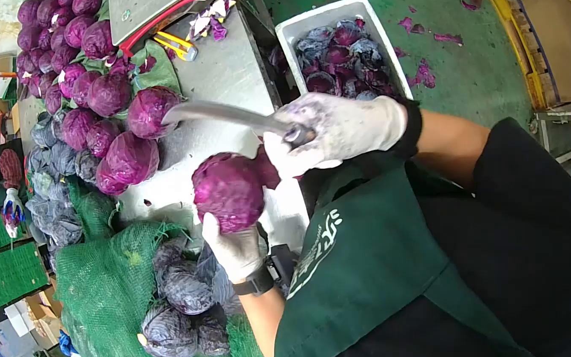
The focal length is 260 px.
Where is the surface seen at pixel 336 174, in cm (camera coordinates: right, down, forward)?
(10.2, -0.9, 52.0)

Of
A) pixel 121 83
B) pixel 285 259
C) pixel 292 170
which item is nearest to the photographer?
pixel 292 170

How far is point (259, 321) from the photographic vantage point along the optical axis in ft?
1.23

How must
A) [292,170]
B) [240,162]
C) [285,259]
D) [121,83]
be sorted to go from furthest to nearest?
[121,83]
[285,259]
[240,162]
[292,170]

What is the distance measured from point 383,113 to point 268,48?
0.95 m

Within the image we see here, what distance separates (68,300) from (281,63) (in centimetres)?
114.0

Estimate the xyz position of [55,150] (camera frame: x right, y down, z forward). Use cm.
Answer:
(-71.1, -8.9, 57.8)

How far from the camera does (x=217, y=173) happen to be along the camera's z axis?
1.080 ft

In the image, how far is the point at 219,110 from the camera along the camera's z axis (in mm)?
171

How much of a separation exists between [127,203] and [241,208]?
50.0 cm

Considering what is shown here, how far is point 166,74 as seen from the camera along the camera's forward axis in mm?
518

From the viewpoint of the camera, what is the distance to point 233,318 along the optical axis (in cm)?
50.6

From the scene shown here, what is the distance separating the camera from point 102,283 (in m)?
0.47

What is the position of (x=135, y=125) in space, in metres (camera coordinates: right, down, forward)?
(-0.287, -0.103, 0.438)

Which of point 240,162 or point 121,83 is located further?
point 121,83

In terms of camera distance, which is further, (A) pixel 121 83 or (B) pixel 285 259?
(A) pixel 121 83

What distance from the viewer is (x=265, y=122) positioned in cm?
20.3

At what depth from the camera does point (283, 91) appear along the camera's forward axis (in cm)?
106.6

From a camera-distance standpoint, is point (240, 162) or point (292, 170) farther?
point (240, 162)

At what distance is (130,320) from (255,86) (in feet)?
1.98

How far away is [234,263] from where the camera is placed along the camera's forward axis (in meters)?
0.36

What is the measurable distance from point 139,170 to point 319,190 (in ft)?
1.24

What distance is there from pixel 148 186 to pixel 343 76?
2.648ft
